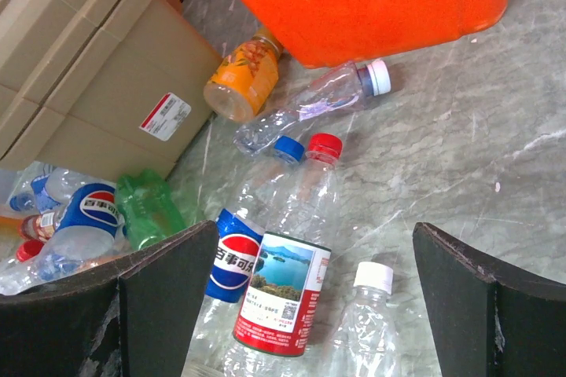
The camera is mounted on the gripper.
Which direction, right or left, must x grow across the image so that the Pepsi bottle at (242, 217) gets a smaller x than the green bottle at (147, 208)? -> left
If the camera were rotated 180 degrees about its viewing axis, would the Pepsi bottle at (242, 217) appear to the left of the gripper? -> no
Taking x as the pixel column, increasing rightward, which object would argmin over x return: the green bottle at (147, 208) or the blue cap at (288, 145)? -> the green bottle
